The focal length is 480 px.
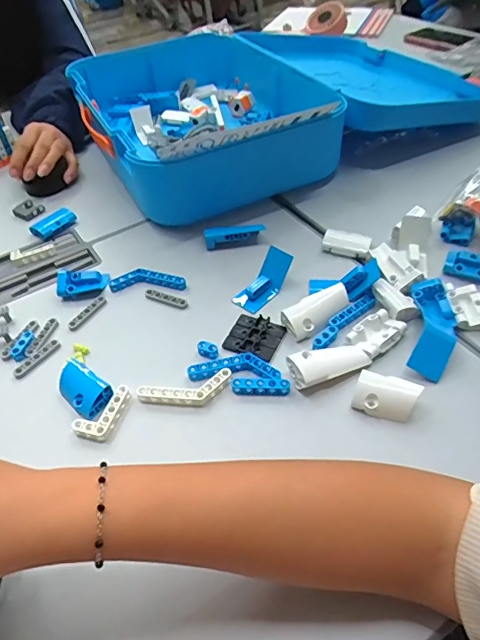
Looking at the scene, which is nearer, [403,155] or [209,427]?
[209,427]

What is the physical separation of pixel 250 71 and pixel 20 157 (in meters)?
0.37

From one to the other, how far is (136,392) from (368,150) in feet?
1.48

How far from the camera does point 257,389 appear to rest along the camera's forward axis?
40.6cm

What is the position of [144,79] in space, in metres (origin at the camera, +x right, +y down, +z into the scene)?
(-0.157, -0.397, 0.790)

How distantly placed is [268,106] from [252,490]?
65.3 centimetres

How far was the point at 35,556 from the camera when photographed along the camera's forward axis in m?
0.23

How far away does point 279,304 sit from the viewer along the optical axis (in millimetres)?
482

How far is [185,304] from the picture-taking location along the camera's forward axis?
483 millimetres

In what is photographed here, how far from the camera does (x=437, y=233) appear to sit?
529 mm

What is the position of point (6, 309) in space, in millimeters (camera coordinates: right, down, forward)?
(-234, -10, 480)

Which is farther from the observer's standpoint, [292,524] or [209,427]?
[209,427]

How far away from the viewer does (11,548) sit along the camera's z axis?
22.3 cm

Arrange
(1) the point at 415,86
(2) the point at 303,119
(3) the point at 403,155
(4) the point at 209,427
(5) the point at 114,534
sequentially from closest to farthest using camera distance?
(5) the point at 114,534 → (4) the point at 209,427 → (2) the point at 303,119 → (3) the point at 403,155 → (1) the point at 415,86

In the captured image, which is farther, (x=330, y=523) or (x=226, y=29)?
(x=226, y=29)

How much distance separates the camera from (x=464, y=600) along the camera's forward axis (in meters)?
0.25

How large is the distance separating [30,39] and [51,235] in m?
0.48

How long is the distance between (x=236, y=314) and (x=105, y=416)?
157 millimetres

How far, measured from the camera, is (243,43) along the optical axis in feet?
2.39

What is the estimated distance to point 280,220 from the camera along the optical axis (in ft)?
1.88

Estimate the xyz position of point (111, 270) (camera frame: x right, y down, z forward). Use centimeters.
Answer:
(-14.3, -5.6, 53.4)

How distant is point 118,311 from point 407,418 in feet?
0.95

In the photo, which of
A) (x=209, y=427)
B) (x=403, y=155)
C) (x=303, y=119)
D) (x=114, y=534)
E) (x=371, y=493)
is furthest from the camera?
(x=403, y=155)
